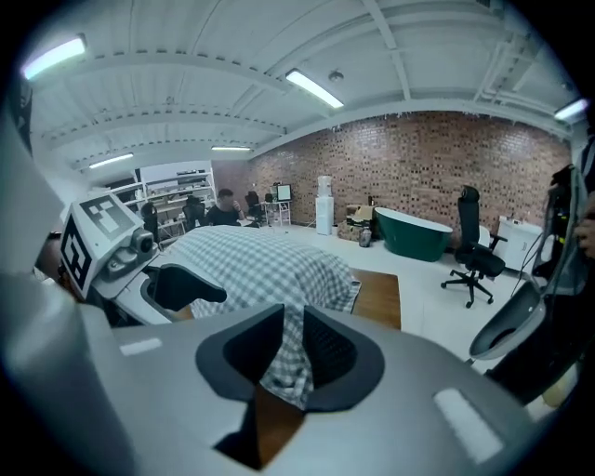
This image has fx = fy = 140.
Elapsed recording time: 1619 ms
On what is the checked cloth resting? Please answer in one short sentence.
The checked cloth is resting on a brown wooden surface.
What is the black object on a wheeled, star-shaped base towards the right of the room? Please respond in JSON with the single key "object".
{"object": "office chair"}
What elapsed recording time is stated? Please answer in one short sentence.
The stated elapsed recording time is 1619 ms.
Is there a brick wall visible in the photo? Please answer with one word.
Yes
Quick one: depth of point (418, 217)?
2.05 m
